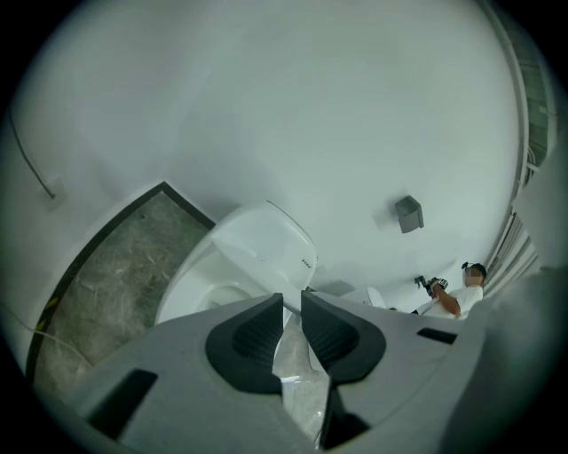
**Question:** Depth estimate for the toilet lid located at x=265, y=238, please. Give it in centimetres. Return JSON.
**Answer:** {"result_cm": 45.8}

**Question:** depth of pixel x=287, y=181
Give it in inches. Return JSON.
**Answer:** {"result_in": 23.9}

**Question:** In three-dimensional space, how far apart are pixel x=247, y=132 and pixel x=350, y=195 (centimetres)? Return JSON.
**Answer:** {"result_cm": 55.1}

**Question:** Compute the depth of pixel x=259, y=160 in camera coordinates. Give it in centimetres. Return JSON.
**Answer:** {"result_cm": 55.5}

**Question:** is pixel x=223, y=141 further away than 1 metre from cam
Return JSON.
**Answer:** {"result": false}

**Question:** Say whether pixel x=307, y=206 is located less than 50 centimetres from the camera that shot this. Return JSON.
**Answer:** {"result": false}

